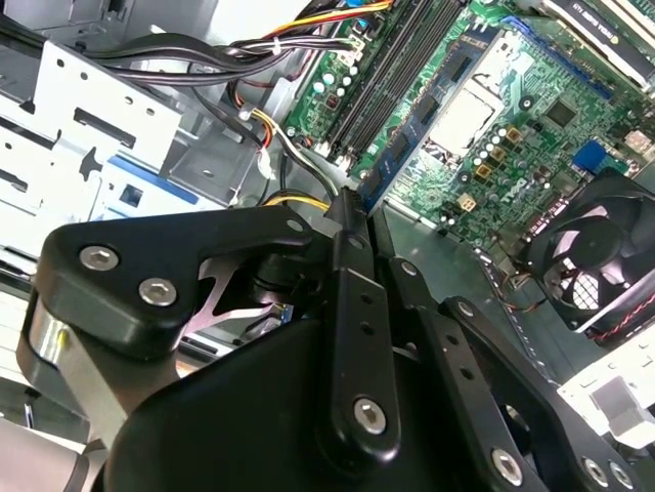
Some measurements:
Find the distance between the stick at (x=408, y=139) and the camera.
roughly 0.155 metres
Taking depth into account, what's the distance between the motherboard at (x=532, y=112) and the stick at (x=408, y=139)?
roughly 0.225 metres
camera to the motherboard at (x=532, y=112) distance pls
roughly 0.323 metres
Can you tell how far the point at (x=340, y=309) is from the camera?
roughly 0.085 metres
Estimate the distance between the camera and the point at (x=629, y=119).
roughly 0.321 metres
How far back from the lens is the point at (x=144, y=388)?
roughly 0.067 metres
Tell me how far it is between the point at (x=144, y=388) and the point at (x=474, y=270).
roughly 0.344 metres
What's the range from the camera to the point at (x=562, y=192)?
roughly 0.356 metres
